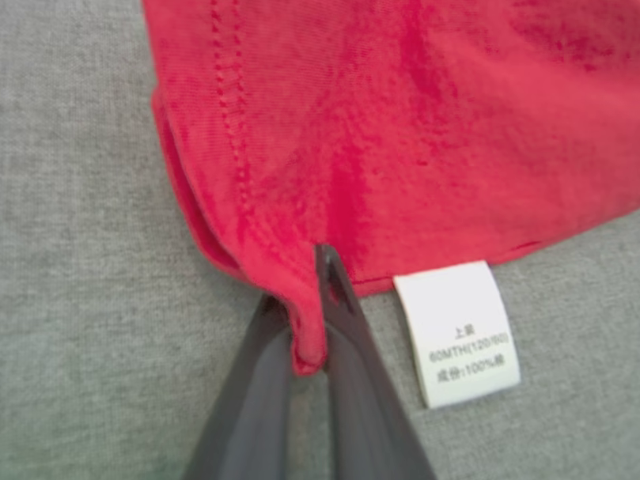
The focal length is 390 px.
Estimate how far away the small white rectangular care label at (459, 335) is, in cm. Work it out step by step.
Actual size: about 3.2 cm
Edges: (443, 268), (475, 397)
Size in the image = sqrt((475 - 443)^2 + (397 - 268)^2) = 133 px
Distance from the camera = focal length * actual size / size in the image = 390 * 3.2 / 133 = 9.4 cm
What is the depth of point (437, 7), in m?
0.104
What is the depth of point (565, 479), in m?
0.093
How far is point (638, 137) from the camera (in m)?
0.116
